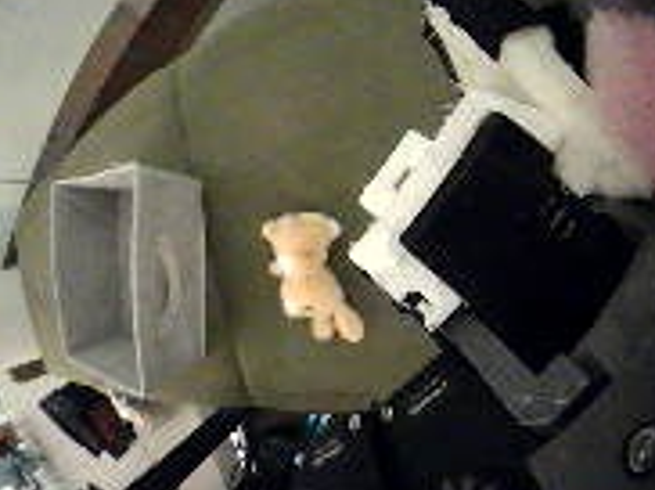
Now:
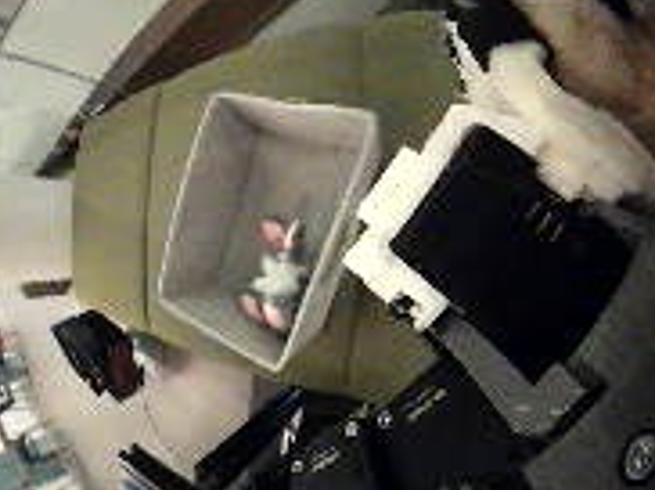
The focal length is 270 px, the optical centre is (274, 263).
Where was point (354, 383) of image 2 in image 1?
[251, 394]
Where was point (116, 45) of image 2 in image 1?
[46, 123]
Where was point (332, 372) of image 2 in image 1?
[231, 388]
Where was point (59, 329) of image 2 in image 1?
[46, 405]
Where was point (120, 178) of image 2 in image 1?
[48, 257]
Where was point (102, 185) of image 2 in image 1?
[38, 266]
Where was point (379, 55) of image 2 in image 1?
[190, 89]
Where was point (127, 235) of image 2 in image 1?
hidden
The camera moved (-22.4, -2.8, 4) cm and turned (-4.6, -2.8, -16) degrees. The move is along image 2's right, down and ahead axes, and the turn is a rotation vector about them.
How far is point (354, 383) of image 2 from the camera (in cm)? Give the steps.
In image 1: (251, 394)
Lens distortion: too large to triangulate
Estimated depth ≈ 45.5 cm
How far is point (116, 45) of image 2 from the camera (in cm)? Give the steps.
In image 1: (46, 123)
Lens distortion: too large to triangulate
Estimated depth ≈ 233.2 cm
